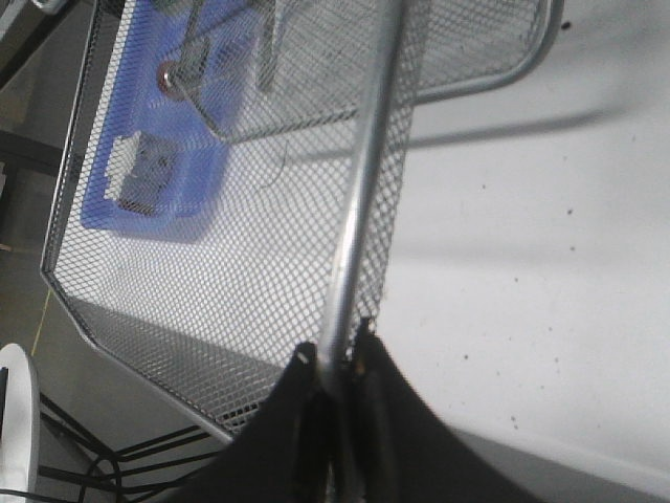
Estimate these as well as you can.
Can you tell how far pixel <598, 116> is from the camera?
A) 95 millimetres B) 198 millimetres

B

Can you tell how far pixel <464, 127> is from the camera?
A) 243 millimetres B) 386 millimetres

A

Can you tell how far pixel <452, 359> is from the camera?
A) 423 millimetres B) 219 millimetres

B

Can you tell how far pixel <505, 242> is from the camera?
A) 303 millimetres B) 214 millimetres

B

Can you tell how far pixel <516, 393> is from the camera?
A) 91 millimetres B) 42 millimetres C) 20 millimetres D) 196 millimetres

D

Can you tell how far pixel <318, 423> is from the camera?
A) 88 millimetres B) 52 millimetres C) 31 millimetres

A

Camera-to-pixel <239, 455> range?
A) 33 millimetres B) 15 millimetres C) 153 millimetres D) 71 millimetres

D

